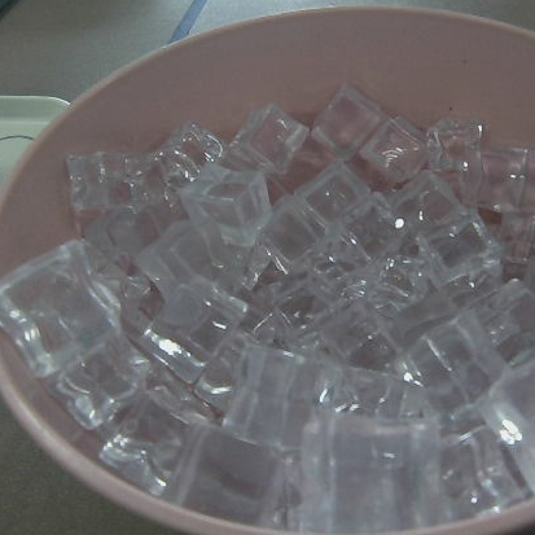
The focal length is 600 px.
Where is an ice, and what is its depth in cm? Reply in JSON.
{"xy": [369, 469], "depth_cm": 12.6}
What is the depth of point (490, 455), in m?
0.13
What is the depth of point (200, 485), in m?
0.13
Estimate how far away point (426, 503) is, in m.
0.12
